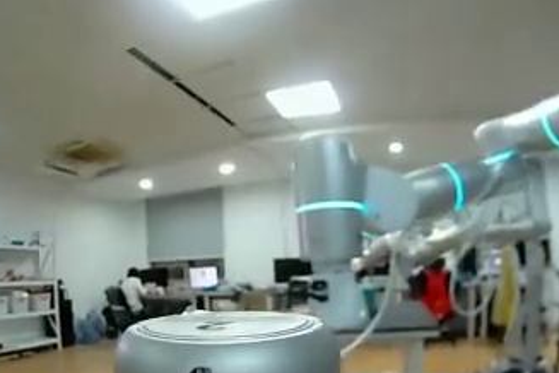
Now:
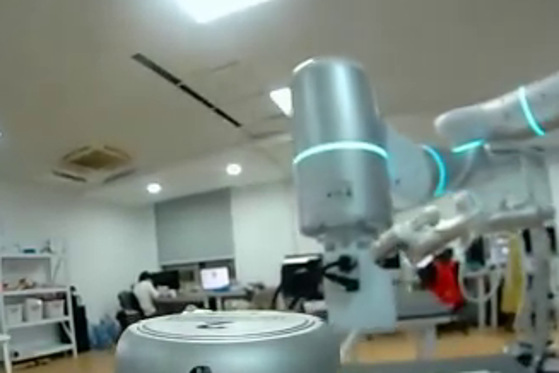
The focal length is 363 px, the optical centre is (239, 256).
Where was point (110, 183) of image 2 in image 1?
[101, 178]
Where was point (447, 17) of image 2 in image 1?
[449, 24]
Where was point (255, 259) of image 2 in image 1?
[245, 259]
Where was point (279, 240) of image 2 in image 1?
[269, 240]
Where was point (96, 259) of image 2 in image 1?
[85, 253]
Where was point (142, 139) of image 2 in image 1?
[135, 134]
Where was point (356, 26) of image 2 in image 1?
[356, 29]
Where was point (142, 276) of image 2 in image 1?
[130, 272]
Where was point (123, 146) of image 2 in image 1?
[116, 141]
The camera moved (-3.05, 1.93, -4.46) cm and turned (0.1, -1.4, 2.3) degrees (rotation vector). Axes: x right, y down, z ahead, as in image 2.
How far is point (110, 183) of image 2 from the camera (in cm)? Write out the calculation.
Same point in image 1: (101, 178)
Lens distortion: too large to triangulate
Depth ≈ 510.5 cm
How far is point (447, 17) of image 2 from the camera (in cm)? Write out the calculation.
Same point in image 1: (449, 24)
Lens distortion: too large to triangulate
Depth ≈ 186.5 cm
